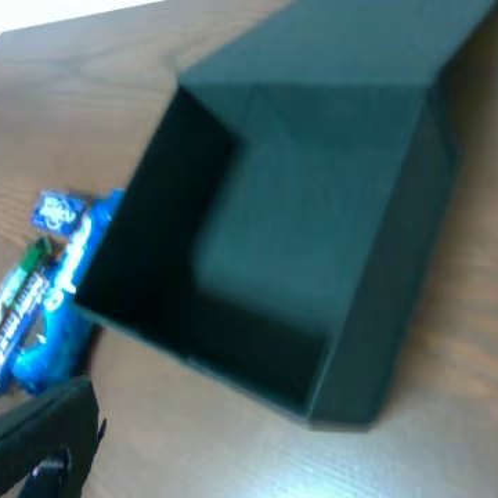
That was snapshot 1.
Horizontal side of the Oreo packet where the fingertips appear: right
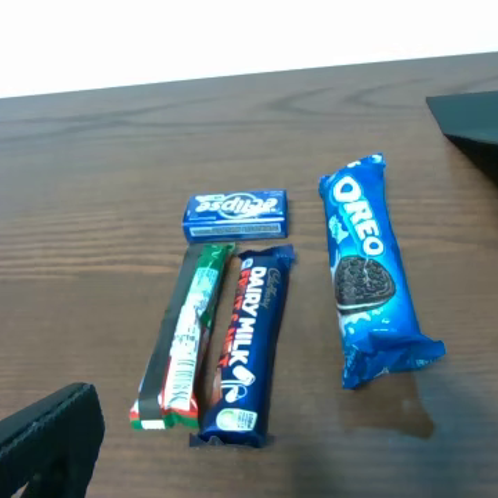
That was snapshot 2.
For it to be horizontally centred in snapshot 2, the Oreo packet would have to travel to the left.
